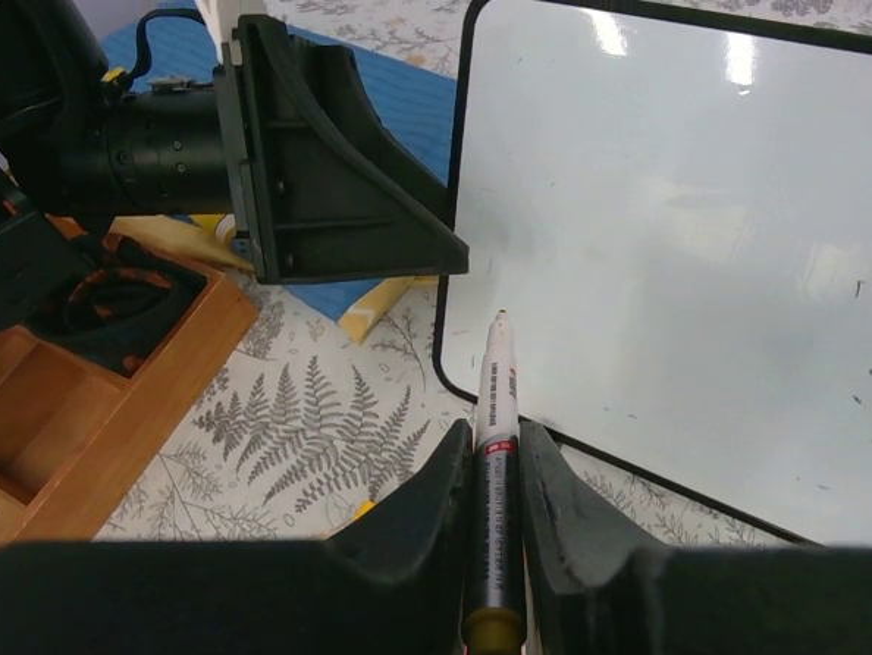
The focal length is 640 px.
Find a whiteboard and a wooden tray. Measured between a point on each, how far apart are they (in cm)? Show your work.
Whiteboard: at (787, 228), depth ≈ 25.0 cm
Wooden tray: at (18, 433), depth ≈ 40.8 cm
Offset in the image plane ≈ 43.9 cm
Depth offset = 40.8 - 25.0 = 15.8 cm
Total distance = √(offset in the image plane² + depth offset²) = √(43.9² + 15.8²) = 46.7 cm
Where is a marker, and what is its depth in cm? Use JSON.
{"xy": [493, 602], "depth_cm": 9.5}
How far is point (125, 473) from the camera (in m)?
0.388
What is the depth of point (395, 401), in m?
0.398
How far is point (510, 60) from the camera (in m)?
0.277
